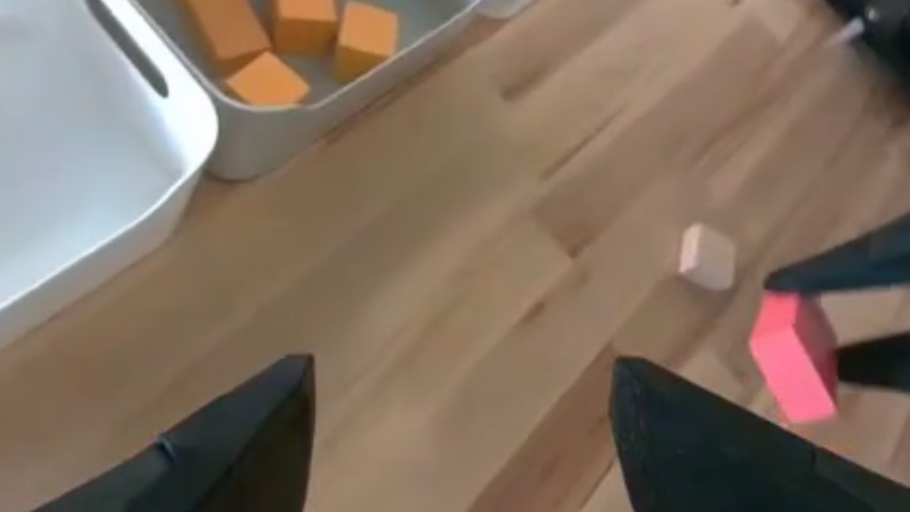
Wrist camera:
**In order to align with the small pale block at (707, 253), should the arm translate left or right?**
To grasp the small pale block at (707, 253), the jaws have to slide right.

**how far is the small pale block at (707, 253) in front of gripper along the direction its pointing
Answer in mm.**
Along where the gripper points, the separation between its tips and the small pale block at (707, 253) is 297 mm.

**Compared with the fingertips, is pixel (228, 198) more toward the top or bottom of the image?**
Pixel (228, 198) is nearer the top of the image than the fingertips.

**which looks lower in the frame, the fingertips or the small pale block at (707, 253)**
The fingertips are lower in the frame.

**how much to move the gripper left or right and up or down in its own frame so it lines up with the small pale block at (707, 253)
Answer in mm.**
The in-plane displacement from the gripper axis to the small pale block at (707, 253) amounts to 164 mm right and 77 mm down.

